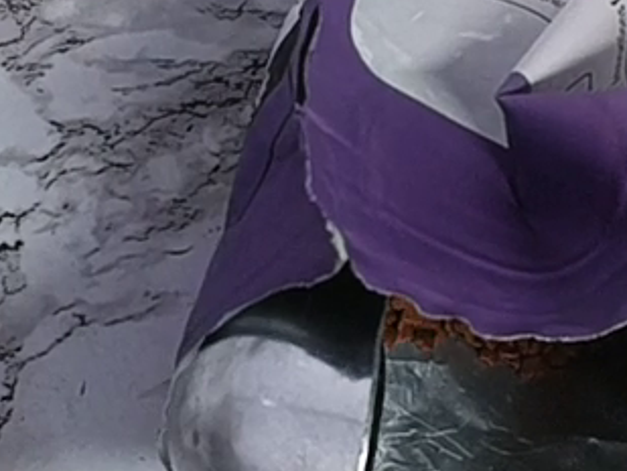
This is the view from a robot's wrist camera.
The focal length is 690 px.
Between the point at (155, 13) and the point at (488, 248), the object deeper in the scene is the point at (155, 13).
The distance from the point at (175, 246) to the point at (1, 13) is 0.08 metres.
The point at (390, 47) lies at roughly 0.12 metres from the camera.
Between the point at (207, 451) and the point at (134, 409), the one closer to the camera is the point at (207, 451).
The distance from the camera to the point at (1, 13) is 0.16 metres.
The estimated depth of the point at (175, 246) from the camera is 0.17 metres.
